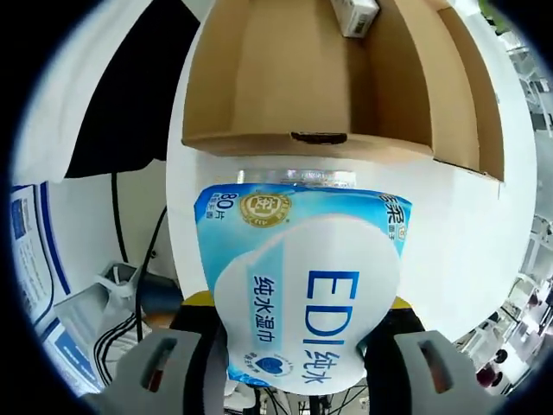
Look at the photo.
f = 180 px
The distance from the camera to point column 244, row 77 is 0.147m.
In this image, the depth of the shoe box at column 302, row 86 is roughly 0.150m.
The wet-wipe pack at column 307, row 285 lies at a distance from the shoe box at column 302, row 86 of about 0.175m.
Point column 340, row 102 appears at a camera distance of 0.153m.
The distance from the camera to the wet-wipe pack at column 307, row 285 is 0.060m.
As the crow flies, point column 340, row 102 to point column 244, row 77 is 0.102m.
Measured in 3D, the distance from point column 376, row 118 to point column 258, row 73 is 0.129m.
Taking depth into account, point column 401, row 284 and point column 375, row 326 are 0.189m apart.
